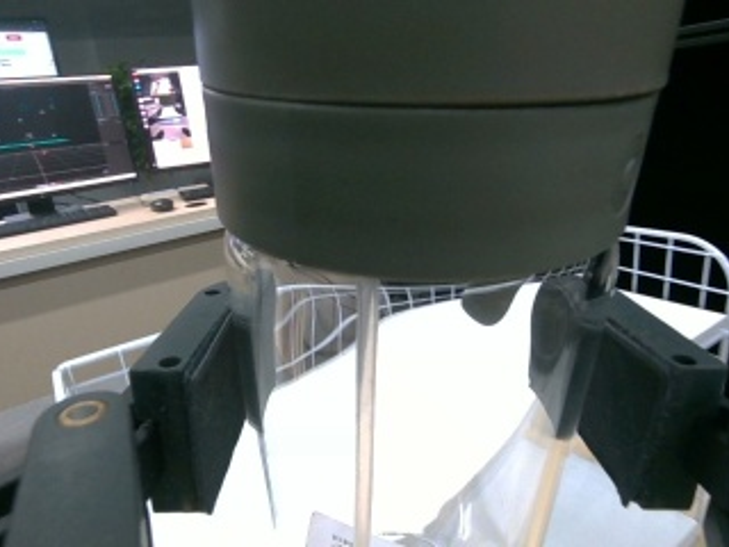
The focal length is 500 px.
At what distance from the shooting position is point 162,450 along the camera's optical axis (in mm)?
73

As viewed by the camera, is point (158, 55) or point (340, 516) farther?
point (158, 55)

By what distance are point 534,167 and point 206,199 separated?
166.8 cm

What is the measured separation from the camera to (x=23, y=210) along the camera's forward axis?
5.157ft

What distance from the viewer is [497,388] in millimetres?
67

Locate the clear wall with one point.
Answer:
(367,436)

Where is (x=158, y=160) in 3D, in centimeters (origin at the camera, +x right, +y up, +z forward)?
(-70.4, 38.5, 168.4)

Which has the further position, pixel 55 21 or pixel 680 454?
pixel 55 21

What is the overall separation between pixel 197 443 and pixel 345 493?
0.023 metres

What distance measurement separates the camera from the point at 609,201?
0.061 meters

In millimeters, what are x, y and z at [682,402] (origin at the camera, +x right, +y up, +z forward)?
(46, -18, 70)

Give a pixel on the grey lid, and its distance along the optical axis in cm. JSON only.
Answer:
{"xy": [429, 137], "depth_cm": 5.1}

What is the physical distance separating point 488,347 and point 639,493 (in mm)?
38

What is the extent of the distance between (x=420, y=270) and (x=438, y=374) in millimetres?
16

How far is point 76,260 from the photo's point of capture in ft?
4.238

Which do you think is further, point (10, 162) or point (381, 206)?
point (10, 162)

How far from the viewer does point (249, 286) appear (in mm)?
70

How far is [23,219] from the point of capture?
149.9 centimetres

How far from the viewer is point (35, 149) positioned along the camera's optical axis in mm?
1502
